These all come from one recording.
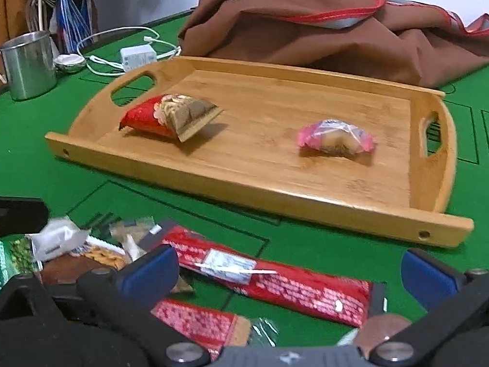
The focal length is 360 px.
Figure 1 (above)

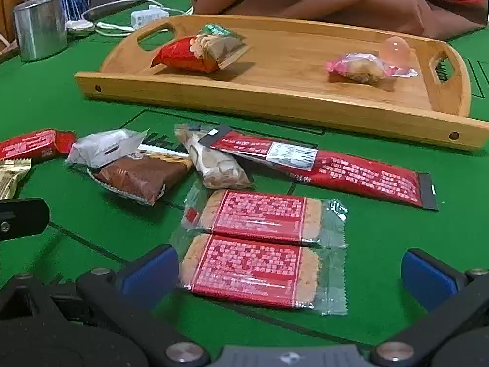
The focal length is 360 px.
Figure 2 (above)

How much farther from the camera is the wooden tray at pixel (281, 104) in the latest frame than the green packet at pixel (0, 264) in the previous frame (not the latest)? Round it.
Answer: 11cm
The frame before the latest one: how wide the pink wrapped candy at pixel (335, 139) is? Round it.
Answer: 3cm
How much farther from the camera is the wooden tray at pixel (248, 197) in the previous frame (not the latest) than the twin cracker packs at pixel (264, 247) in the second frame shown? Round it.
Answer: 8cm
